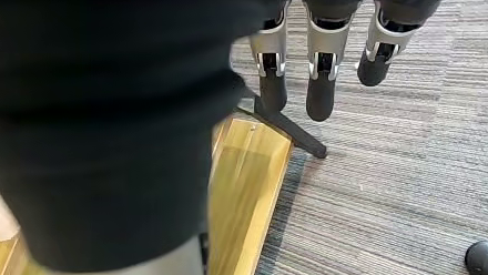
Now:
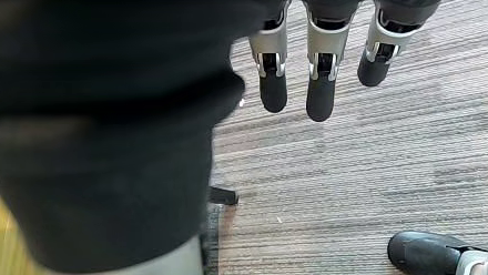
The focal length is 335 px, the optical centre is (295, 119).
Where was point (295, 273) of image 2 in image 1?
[361, 240]
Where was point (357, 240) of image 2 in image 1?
[436, 233]
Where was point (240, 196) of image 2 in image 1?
[329, 153]
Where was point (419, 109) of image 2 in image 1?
out of view
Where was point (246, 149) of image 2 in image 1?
[347, 111]
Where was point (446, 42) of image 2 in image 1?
out of view
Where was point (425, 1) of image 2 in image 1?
on the gripper
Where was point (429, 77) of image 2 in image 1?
out of view
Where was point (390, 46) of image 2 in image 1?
on the gripper
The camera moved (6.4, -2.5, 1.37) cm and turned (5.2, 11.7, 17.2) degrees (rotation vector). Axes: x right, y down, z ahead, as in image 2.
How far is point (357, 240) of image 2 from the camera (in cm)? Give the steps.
In image 1: (436, 233)
Lens distortion: small
With the camera's turn undone = (436, 233) rotated by (-5.2, -11.7, -17.2) degrees = (394, 223)
Shift in x = 394 - 357 = 37 px
Pixels from centre = 394 - 295 = 99 px
Depth = (focal length * move right - pixels from centre * move ahead) / shift = (335 * 6.4 - 99 * 1.37) / 37 = (2144 - 135.63) / 37 = 2008.37 / 37 = 54.3 cm
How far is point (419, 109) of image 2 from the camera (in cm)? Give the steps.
In image 1: out of view, so can't triangulate
Depth by eye: about 56.5 cm
